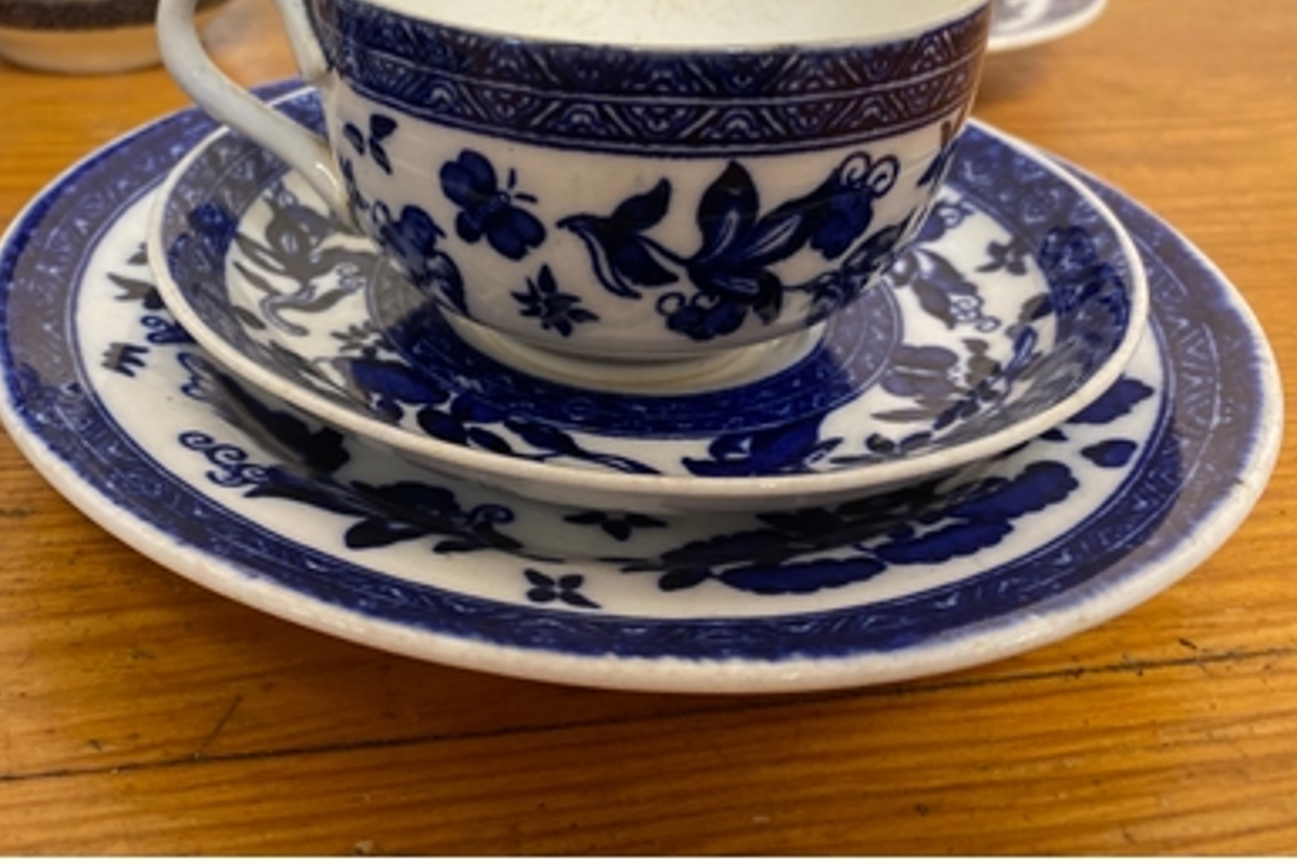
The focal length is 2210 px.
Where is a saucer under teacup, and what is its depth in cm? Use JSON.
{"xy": [761, 438], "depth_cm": 30.5}
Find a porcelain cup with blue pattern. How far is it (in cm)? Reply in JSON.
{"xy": [616, 112], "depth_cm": 28.1}
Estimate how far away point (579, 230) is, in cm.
29.1
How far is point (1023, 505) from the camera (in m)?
0.279
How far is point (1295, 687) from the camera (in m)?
0.279
